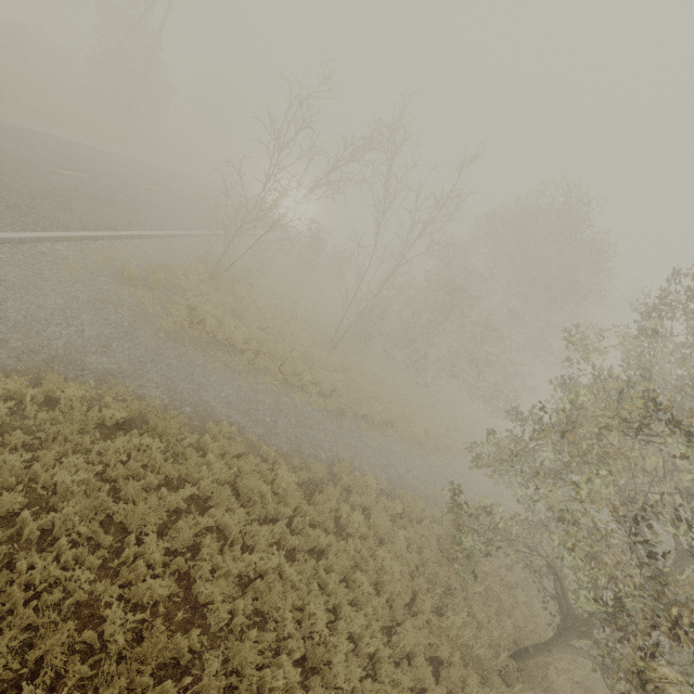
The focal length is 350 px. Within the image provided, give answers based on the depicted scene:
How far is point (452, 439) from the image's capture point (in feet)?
61.0

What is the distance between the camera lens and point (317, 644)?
22.1ft

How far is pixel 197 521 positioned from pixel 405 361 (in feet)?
52.1

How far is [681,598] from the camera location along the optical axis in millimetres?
8195

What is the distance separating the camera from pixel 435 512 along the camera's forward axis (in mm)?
12258

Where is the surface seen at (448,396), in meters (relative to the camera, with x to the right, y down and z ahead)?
(7.36, 3.58, 25.19)

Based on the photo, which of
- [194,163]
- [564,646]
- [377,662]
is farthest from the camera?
[194,163]

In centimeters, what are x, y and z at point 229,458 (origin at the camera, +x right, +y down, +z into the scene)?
(-297, 280, 875)

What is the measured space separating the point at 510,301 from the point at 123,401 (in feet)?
68.2

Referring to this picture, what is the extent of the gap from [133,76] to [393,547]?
33.1 meters

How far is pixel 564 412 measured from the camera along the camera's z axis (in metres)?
6.17

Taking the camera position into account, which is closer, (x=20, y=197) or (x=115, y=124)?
(x=20, y=197)

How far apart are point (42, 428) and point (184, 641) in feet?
15.0

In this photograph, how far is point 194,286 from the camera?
13.9 meters

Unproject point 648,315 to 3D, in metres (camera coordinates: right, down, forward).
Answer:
(6.93, -0.73, 7.96)

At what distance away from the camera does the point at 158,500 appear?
6902 millimetres

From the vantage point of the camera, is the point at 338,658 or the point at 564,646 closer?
the point at 338,658

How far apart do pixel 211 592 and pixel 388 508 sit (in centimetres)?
659

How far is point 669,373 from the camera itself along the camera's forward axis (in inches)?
337

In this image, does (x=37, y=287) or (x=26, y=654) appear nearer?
(x=26, y=654)

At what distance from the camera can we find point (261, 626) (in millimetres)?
6379

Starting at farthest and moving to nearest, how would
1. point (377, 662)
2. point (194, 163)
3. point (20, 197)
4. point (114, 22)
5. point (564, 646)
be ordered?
point (194, 163), point (114, 22), point (20, 197), point (564, 646), point (377, 662)
